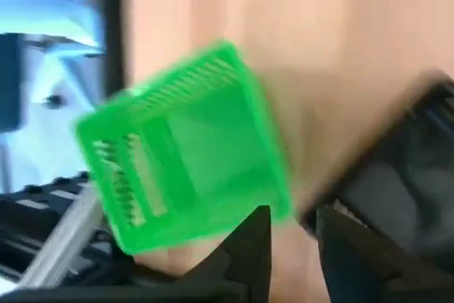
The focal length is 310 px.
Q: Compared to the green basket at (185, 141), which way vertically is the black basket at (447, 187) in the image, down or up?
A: down
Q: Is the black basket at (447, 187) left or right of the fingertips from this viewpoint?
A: right
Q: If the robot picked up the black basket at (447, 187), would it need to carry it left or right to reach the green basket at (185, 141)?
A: left
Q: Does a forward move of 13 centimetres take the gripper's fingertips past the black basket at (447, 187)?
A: yes
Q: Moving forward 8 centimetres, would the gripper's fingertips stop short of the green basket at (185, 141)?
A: yes
